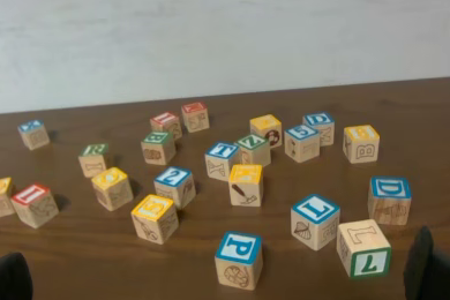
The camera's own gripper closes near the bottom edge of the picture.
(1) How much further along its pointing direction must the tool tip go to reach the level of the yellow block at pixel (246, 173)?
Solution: 25.5 cm
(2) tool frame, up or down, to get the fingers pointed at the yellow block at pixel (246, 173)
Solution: Down
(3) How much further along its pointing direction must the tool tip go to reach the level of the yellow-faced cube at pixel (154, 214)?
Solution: 20.9 cm
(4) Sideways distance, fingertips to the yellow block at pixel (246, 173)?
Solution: Right: 2.9 cm
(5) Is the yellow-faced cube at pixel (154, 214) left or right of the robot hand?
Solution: Left
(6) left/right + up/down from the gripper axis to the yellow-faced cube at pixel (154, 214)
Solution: Left: 5.6 cm, down: 12.0 cm
